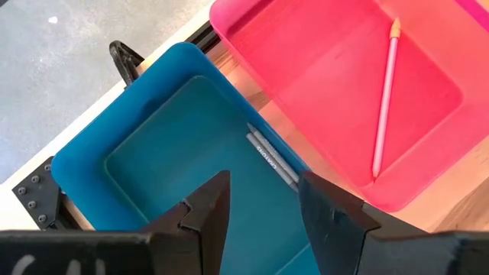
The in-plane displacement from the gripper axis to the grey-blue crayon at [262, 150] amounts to 8 millimeters right and 52 millimeters down.
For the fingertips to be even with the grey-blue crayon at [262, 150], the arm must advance 165 millimeters.
